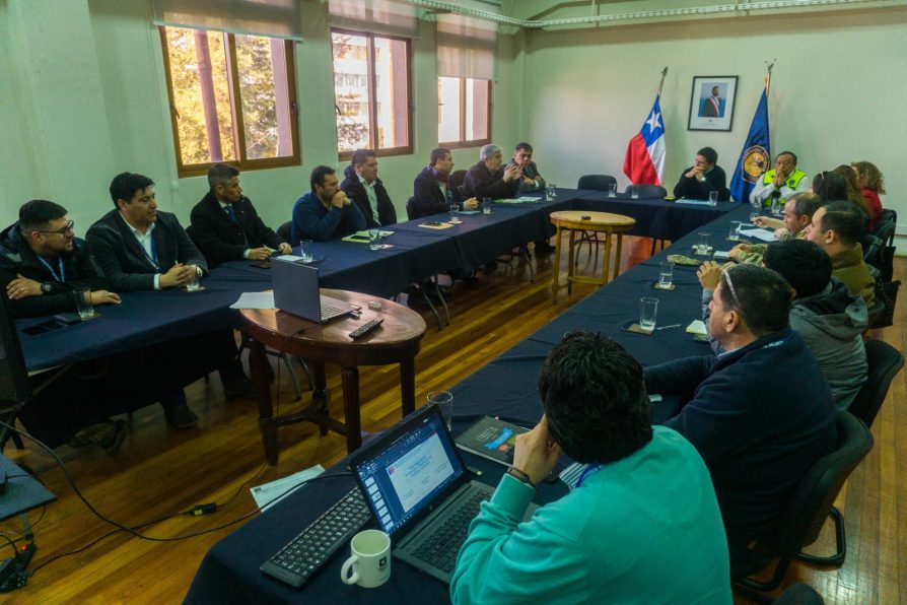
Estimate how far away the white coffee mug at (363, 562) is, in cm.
103.4
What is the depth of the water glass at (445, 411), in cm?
157.9
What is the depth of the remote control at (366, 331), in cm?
219.9
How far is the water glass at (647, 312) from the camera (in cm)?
235.4
